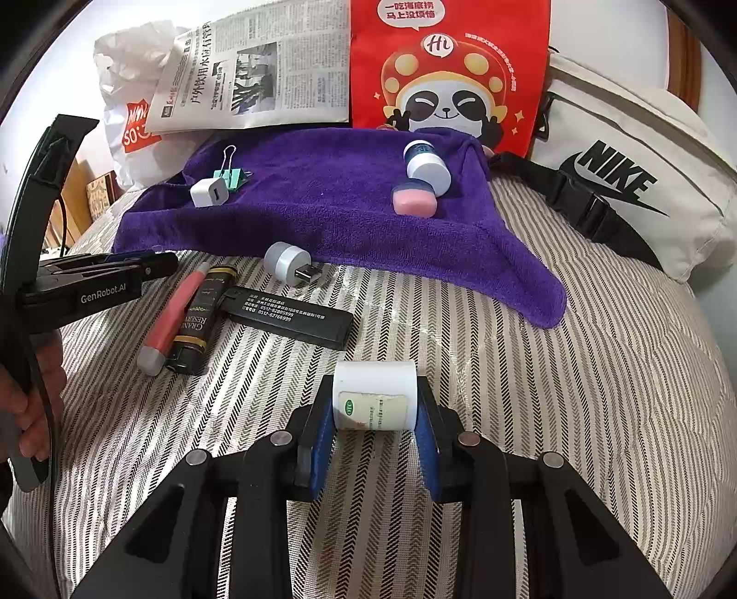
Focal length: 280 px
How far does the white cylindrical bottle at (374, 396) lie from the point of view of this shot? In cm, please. 9.7
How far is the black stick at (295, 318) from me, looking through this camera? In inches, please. 5.6
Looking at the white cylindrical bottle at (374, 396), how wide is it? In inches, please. 1.2
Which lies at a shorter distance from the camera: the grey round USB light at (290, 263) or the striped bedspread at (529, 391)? striped bedspread
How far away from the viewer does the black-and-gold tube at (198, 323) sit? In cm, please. 13.9
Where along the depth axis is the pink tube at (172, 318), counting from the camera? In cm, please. 14.0
